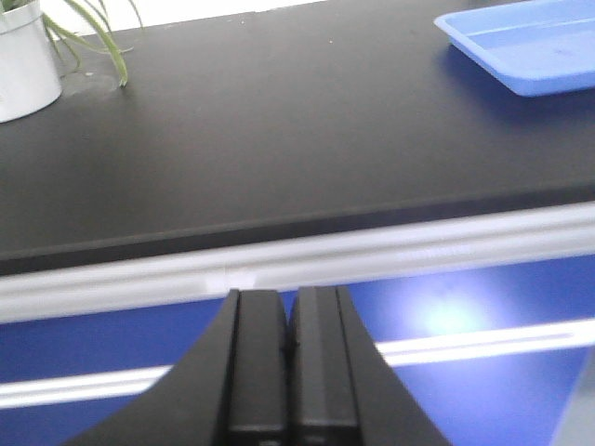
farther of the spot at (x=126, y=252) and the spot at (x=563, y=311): the spot at (x=563, y=311)
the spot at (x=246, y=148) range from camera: 0.456 meters
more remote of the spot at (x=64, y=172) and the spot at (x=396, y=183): the spot at (x=64, y=172)
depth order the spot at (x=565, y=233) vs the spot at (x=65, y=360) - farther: the spot at (x=65, y=360)
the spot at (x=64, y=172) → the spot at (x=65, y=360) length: 0.199 meters
